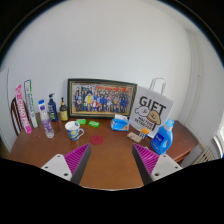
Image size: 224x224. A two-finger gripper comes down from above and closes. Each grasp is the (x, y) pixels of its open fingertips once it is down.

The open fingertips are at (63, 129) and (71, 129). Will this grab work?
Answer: Yes

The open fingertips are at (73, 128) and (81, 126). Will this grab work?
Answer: Yes

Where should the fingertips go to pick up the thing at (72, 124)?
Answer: [[66, 133], [80, 130]]

